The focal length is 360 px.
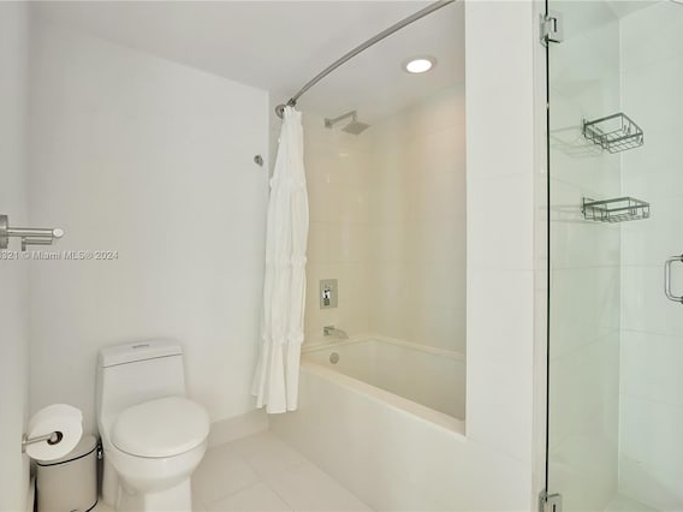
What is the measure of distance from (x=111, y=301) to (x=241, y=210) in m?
0.88

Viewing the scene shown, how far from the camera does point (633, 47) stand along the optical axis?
144 cm

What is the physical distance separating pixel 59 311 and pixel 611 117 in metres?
2.58

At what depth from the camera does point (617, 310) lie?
1481 millimetres

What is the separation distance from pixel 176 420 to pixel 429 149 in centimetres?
215

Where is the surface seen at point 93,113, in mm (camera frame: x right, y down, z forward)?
(-1267, -728, 1860)

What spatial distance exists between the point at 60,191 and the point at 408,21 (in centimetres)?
178

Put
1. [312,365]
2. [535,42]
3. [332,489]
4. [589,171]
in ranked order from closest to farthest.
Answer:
1. [535,42]
2. [589,171]
3. [332,489]
4. [312,365]

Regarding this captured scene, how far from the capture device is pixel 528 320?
1.10 meters

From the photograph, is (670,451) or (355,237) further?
(355,237)

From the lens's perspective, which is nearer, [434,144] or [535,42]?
[535,42]

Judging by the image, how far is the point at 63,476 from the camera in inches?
62.4

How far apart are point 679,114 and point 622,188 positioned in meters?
0.33

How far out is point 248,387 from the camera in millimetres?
2359

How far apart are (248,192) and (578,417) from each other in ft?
6.80

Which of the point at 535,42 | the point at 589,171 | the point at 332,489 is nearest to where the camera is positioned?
the point at 535,42

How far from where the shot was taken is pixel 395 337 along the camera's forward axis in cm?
269

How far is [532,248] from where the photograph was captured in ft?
3.60

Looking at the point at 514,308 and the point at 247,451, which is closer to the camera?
the point at 514,308

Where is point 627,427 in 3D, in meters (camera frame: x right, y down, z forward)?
(1.19, 0.71, 1.47)

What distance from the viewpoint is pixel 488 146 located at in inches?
47.6

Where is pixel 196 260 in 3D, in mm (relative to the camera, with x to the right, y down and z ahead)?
(-863, 25, 2161)

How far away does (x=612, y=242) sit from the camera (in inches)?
56.8
